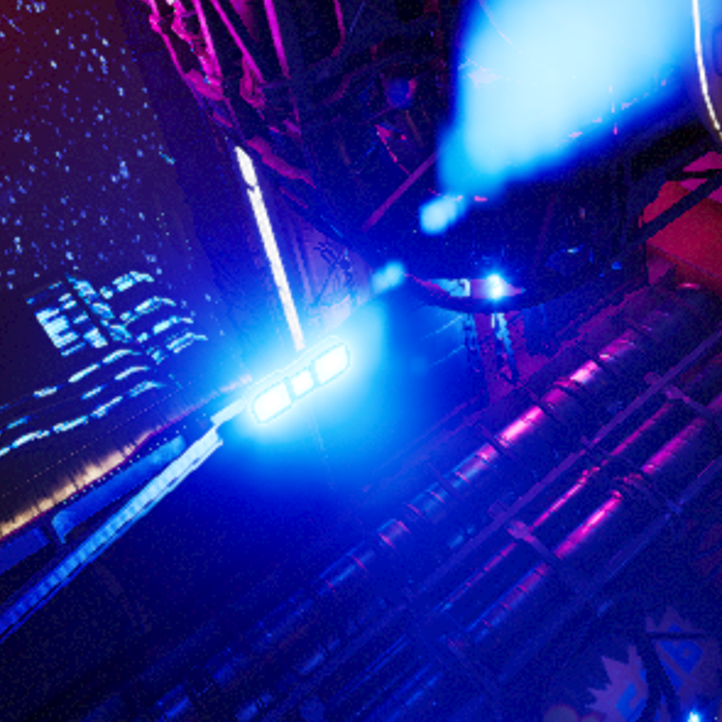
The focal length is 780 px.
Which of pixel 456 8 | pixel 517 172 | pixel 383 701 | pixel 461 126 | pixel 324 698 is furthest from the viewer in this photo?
pixel 324 698

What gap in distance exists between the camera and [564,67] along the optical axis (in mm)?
11171

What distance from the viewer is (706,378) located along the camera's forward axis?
62.6 feet

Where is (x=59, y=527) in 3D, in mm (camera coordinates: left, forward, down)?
(1679, 4720, 894)

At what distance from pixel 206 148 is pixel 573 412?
98.5 feet

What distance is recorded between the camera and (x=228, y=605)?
1610cm

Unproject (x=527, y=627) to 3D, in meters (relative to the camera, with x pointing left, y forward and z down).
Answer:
(-3.13, 15.16, 4.80)

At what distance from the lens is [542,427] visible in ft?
59.0

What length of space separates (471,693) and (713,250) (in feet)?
41.9

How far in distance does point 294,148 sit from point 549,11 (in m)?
4.09

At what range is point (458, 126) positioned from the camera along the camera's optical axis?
10.2m

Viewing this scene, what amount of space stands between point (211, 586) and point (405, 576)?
3.75 metres

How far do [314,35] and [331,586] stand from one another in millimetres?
11116

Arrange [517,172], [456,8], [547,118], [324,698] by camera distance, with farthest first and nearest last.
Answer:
1. [324,698]
2. [547,118]
3. [517,172]
4. [456,8]

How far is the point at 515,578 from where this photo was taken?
665 inches

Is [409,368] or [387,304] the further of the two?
[409,368]

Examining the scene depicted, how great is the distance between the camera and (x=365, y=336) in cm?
1524

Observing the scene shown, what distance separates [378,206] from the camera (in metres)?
10.7

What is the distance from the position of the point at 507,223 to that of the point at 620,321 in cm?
790

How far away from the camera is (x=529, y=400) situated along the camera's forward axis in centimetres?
1845

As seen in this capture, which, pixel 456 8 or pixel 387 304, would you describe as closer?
pixel 456 8

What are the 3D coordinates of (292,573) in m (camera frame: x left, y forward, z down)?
(1.30, 16.52, 4.10)

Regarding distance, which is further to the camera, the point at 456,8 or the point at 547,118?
the point at 547,118
